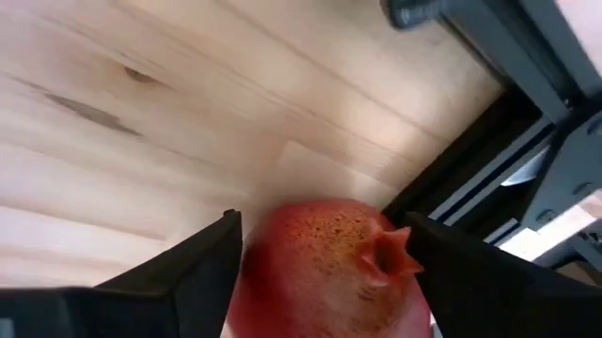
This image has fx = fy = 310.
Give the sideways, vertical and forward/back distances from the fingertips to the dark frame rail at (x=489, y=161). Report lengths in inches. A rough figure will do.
3 inches to the right, then 1 inch up, then 1 inch forward
